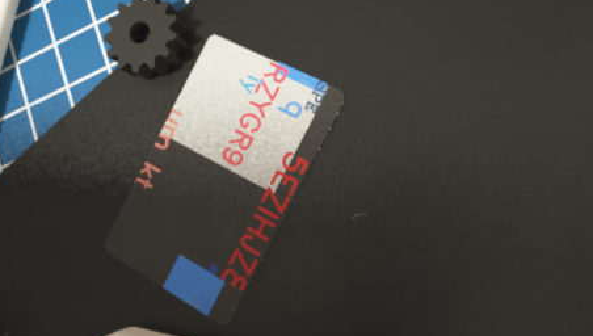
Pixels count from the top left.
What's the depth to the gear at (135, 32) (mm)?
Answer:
Roughly 174 millimeters
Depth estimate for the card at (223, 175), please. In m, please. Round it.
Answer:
Roughly 0.16 meters
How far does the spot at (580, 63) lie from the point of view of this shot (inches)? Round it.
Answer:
Roughly 6 inches
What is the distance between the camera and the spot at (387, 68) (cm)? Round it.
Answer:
Roughly 16 centimeters
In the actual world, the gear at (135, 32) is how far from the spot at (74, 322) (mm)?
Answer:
Roughly 106 millimeters
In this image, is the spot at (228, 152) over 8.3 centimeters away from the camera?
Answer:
Yes
